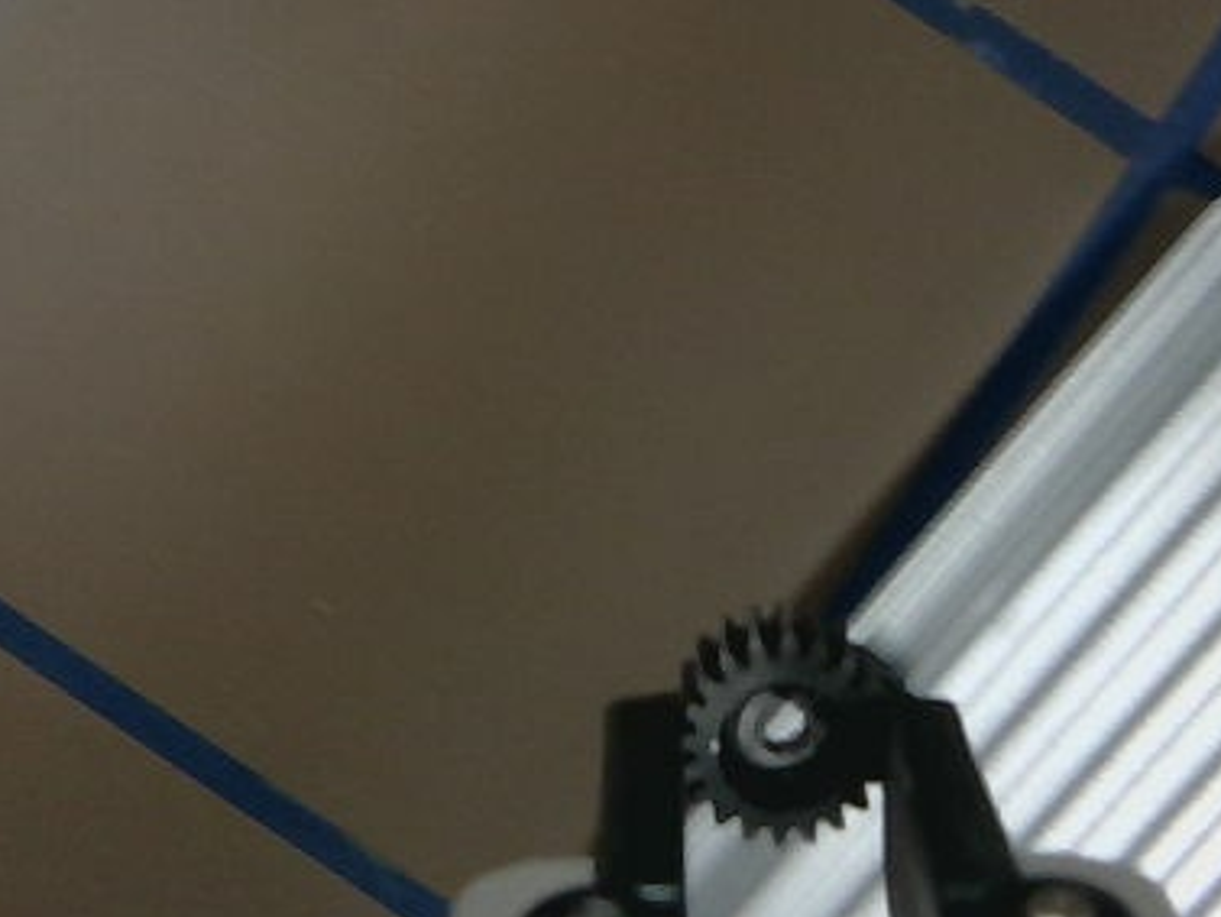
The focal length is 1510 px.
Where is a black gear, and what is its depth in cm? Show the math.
Pixel: (782, 750)
Edge pixels: (785, 617), (785, 834)
Size in the image = 834 - 617 = 217 px
Real size ≈ 2.2 cm
Distance = focal length · real size / size in the image = 1510 · 2.2 / 217 = 15.3 cm
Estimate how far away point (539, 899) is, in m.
0.12
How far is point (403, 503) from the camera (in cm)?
34.7
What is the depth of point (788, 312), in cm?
33.6
